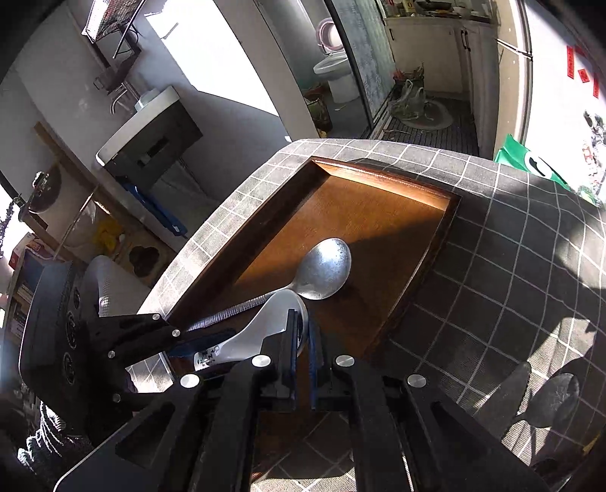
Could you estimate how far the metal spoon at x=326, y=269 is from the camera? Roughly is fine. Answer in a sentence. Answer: In this image, the depth of the metal spoon at x=326, y=269 is roughly 0.17 metres.
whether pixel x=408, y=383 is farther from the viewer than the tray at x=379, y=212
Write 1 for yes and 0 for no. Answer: 0
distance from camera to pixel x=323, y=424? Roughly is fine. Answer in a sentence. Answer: Pixel x=323, y=424 appears at a camera distance of 0.13 metres.
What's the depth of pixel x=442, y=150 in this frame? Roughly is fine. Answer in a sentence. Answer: The range from the camera to pixel x=442, y=150 is 0.23 metres.
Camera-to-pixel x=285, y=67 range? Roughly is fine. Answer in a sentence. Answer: The range from the camera to pixel x=285, y=67 is 0.50 metres.
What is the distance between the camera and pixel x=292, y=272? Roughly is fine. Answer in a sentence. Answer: Relative to the camera, pixel x=292, y=272 sits at a depth of 0.20 metres.
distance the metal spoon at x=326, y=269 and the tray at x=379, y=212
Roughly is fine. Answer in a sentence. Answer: The distance from the metal spoon at x=326, y=269 to the tray at x=379, y=212 is 0.08 metres.
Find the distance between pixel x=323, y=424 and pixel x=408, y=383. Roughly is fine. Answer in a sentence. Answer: The straight-line distance between pixel x=323, y=424 and pixel x=408, y=383 is 0.11 metres.
